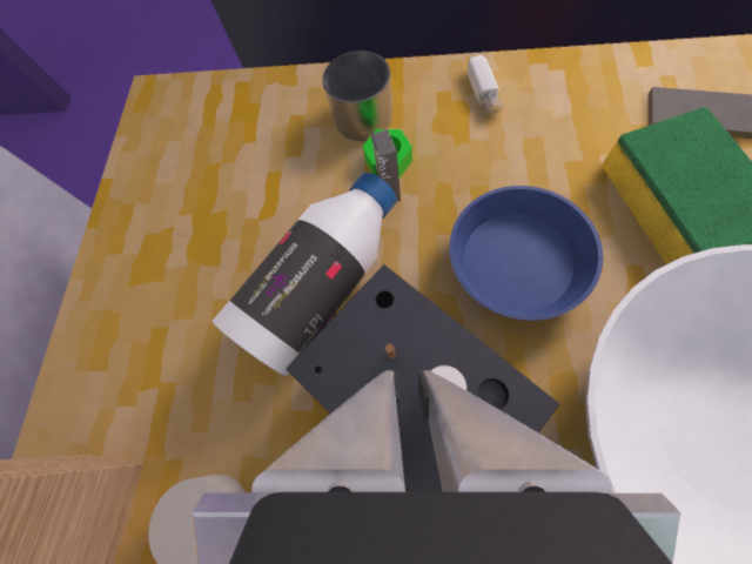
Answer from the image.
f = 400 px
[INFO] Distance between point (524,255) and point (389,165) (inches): 4.2 inches
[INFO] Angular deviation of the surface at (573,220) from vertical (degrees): 22 deg
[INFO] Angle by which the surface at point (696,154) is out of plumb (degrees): 90 deg
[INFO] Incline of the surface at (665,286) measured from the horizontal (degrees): 64 deg
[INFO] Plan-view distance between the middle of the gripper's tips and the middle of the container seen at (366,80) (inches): 8.9 inches
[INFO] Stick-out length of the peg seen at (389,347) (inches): 0.7 inches
